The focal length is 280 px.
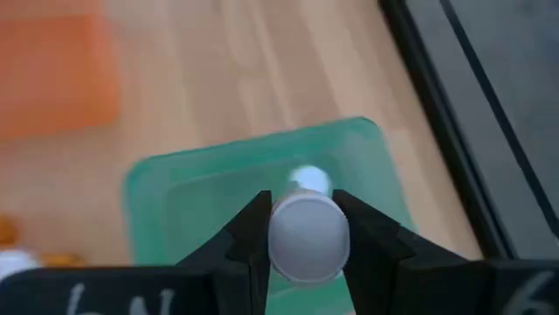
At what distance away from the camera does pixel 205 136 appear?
0.260m

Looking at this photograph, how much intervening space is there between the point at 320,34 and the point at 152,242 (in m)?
0.271

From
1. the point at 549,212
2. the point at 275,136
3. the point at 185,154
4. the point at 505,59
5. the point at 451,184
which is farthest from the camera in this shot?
the point at 505,59

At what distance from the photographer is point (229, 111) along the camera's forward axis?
271 mm

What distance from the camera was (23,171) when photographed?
8.68 inches

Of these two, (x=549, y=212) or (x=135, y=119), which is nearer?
(x=135, y=119)

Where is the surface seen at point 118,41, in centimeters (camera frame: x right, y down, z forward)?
(-15.1, -11.0, 26.4)

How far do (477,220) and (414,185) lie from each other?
77 millimetres

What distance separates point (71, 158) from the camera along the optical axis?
230 mm

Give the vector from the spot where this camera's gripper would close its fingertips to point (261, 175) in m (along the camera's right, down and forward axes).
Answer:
(-0.026, -0.003, 0.151)

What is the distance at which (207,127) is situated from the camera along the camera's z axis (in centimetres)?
26.3

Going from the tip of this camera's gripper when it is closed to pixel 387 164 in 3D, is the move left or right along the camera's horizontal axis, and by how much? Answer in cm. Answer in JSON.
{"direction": "right", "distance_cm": 7.8}

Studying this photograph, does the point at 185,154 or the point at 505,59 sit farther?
the point at 505,59

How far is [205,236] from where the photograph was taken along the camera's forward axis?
237 mm

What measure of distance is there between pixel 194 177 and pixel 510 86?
1614mm

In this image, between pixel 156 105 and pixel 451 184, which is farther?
pixel 451 184

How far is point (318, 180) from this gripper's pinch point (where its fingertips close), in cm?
9.8

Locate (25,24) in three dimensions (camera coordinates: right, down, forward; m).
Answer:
(-0.225, -0.118, 0.249)

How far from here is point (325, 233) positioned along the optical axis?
8.5 cm

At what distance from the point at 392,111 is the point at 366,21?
4.61 inches

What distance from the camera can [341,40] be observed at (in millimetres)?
322

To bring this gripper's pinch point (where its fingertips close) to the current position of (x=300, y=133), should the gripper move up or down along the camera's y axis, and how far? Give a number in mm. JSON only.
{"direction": "up", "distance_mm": 37}

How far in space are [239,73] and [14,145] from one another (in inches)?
7.76

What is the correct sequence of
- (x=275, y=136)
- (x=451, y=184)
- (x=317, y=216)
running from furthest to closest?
(x=451, y=184)
(x=275, y=136)
(x=317, y=216)

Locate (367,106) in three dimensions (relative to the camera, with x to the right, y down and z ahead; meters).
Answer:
(0.096, -0.056, 0.307)

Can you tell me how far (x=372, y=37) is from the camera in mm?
334

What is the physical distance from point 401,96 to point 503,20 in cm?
159.7
